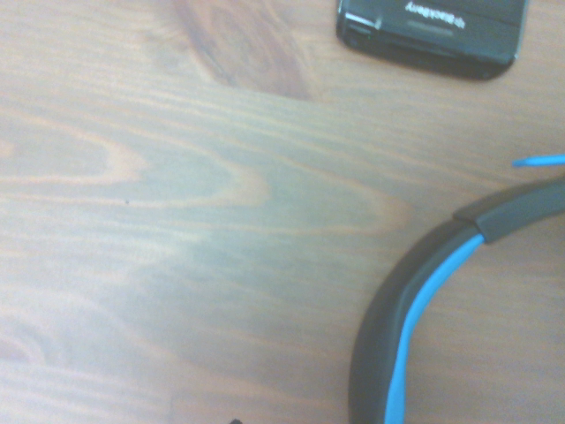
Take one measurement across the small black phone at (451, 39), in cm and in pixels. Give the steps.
True size: about 5.7 cm
Edges: (340, 39), (522, 39)
Size in pixels = 522 - 340 = 182 px
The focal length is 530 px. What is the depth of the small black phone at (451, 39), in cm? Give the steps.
Depth = focal length * true size / size in pixels = 530 * 5.7 / 182 = 16.6 cm
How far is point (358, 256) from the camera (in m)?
0.172
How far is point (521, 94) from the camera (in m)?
0.178
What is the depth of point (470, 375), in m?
0.172
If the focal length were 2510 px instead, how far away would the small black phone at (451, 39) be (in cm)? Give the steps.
Depth = focal length * true size / size in pixels = 2510 * 5.7 / 182 = 78.6 cm
